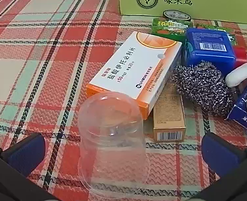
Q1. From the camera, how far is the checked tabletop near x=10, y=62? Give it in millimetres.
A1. 329 millimetres

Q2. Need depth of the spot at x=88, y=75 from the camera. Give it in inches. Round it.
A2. 12 inches

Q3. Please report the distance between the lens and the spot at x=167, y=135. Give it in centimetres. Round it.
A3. 23 centimetres

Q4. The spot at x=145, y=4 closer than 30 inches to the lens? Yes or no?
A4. yes

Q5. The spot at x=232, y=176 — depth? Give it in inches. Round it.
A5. 3 inches

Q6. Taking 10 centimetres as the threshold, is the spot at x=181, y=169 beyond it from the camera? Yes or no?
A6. yes

